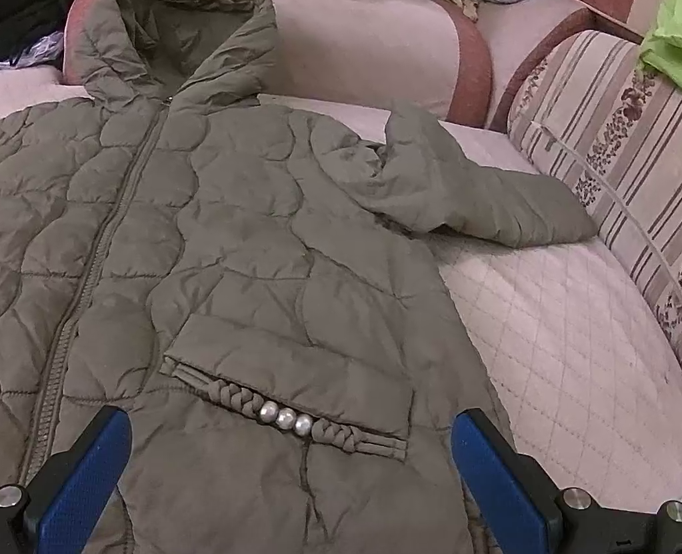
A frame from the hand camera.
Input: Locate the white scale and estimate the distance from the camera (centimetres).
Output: This photo doesn't show any white scale.
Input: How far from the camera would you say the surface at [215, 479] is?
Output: 16.5 centimetres.
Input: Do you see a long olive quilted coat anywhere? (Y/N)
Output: Y.
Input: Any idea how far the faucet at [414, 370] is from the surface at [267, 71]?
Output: I don't see any faucet in this image.
